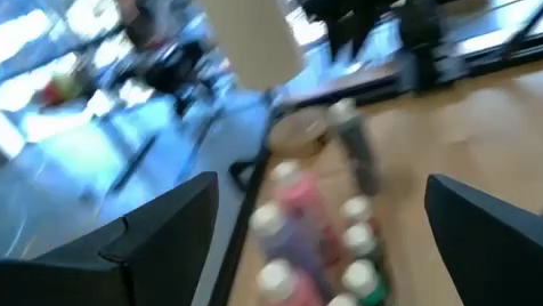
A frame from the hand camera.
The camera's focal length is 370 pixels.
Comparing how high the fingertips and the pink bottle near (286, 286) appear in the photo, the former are higher.
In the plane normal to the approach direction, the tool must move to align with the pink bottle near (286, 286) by 10 millimeters to the left and 193 millimeters down.
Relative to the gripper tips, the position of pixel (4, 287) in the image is lower.
